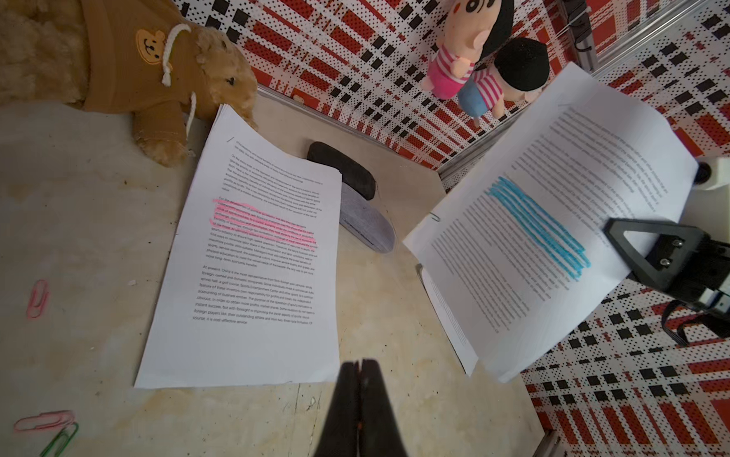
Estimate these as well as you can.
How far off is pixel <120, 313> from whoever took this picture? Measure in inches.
around 9 in
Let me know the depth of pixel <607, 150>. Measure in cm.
around 30 cm
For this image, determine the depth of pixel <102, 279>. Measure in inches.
around 9 in
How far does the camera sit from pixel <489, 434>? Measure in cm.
around 54 cm
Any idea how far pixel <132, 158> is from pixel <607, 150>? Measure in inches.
around 20 in
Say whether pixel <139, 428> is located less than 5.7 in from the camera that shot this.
no
